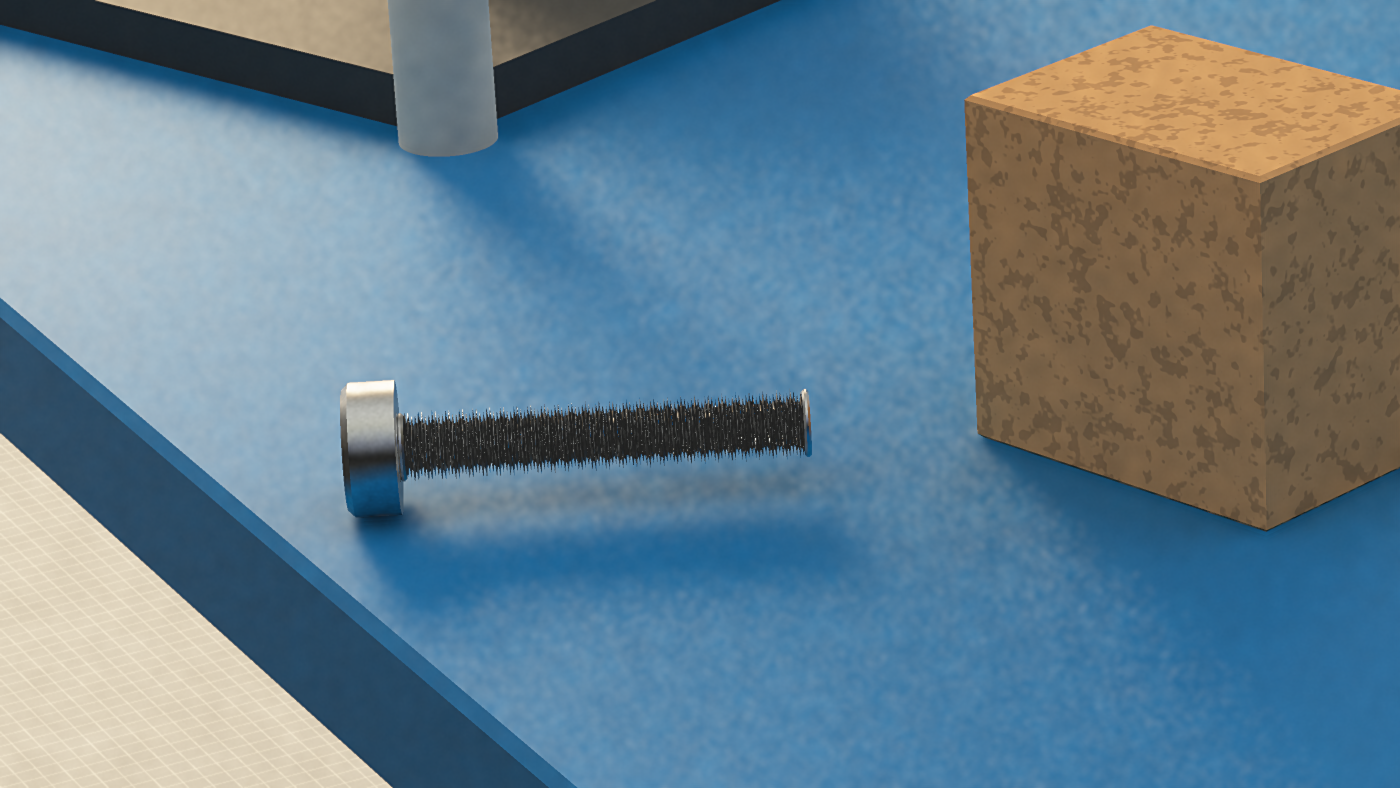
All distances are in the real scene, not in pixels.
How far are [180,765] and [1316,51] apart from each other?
4.164ft

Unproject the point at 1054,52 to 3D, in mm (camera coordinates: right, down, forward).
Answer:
(72, -69, 1191)

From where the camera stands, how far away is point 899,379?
3.387ft

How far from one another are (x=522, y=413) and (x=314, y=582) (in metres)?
0.073

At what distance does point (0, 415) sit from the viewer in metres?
1.103

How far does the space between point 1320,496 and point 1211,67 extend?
77mm

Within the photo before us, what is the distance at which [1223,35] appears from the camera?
1.195 metres

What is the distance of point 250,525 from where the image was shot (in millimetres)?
991

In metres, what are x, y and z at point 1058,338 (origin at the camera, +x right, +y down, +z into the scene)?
(0.060, -0.009, 0.983)

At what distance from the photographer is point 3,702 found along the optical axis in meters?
2.452

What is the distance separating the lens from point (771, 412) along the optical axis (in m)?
0.983

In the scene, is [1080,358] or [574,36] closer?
[1080,358]

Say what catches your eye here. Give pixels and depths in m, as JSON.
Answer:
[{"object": "box", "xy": [1190, 273], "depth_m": 0.956}]

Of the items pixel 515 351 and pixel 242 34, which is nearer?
pixel 515 351

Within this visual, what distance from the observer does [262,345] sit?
106.4cm

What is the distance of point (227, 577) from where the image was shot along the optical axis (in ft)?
3.301

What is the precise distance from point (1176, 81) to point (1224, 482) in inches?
2.75

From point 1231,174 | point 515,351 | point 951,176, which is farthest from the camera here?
point 951,176
